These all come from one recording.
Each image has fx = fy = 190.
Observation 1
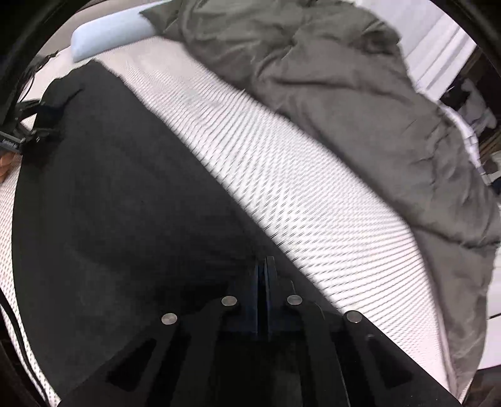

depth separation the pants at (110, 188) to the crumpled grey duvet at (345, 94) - 0.118 metres.
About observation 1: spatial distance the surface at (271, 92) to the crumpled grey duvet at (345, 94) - 0.136 metres.
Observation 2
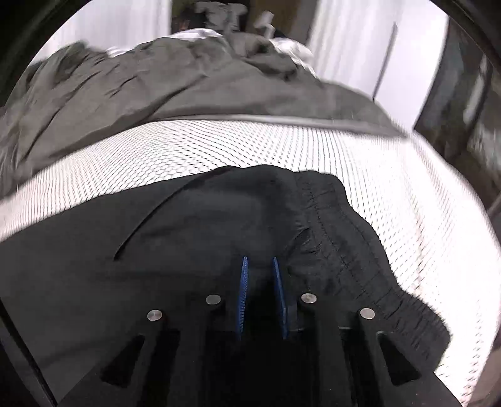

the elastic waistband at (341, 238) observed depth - 0.136 metres.
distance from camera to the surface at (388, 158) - 0.260 metres.
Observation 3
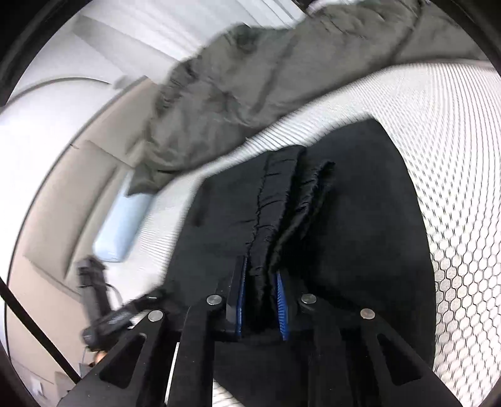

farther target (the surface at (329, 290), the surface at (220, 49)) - The surface at (220, 49).
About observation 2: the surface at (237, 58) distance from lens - 0.355 metres.
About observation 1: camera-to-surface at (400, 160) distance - 0.259 metres.
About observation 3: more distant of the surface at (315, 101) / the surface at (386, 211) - The surface at (315, 101).
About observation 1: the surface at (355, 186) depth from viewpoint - 0.278 metres.
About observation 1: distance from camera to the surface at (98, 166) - 0.164 metres.
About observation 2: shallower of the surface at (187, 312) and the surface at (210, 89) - The surface at (187, 312).
